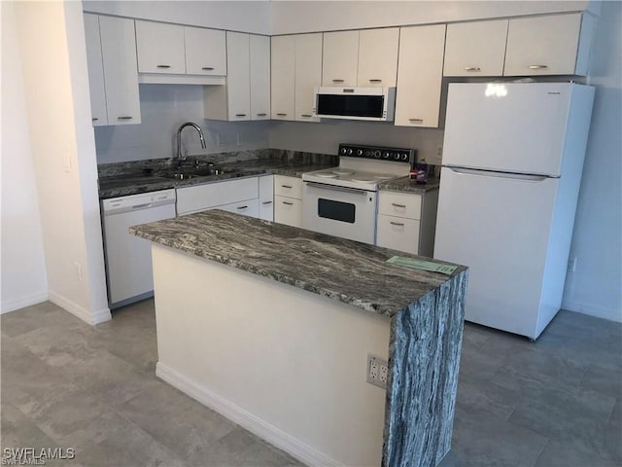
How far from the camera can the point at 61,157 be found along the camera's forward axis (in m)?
3.47

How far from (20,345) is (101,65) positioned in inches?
79.2

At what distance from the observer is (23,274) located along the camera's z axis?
3904 mm

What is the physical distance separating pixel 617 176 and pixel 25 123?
4.33m

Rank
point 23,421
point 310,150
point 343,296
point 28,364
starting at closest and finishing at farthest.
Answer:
point 343,296, point 23,421, point 28,364, point 310,150

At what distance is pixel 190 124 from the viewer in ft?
15.2

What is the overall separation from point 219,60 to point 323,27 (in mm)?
973

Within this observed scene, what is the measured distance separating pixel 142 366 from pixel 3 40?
243cm

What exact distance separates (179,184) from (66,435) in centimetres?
206

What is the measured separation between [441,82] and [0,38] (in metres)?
3.19

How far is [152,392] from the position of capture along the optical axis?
2.85 metres

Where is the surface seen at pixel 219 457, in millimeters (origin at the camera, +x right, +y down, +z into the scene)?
(-426, 1040, 2342)

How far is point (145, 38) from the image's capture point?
12.7 feet

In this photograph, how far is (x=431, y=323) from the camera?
1.97 m

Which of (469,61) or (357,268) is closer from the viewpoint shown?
(357,268)

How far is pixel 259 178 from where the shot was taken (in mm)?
4734

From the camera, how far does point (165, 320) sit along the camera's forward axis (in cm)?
288

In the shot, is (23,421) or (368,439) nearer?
(368,439)

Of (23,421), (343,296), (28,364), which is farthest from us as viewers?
(28,364)

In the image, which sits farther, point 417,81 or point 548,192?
point 417,81

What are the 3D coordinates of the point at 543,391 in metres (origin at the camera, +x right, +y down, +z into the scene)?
(1.35, 0.92, 2.93)

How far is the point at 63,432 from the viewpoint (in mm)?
2506

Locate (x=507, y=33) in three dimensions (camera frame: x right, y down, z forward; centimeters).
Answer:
(138, -140, 353)
